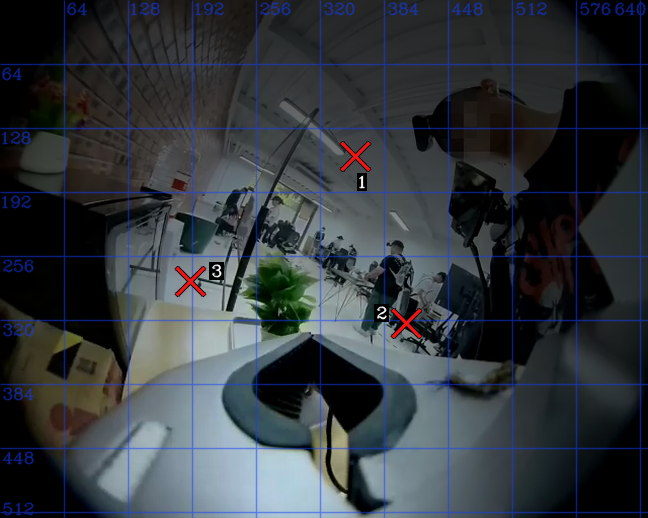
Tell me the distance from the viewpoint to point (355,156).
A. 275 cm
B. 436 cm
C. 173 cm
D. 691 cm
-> A.
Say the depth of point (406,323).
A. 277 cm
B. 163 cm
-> A.
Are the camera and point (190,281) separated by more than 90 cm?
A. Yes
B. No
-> A.
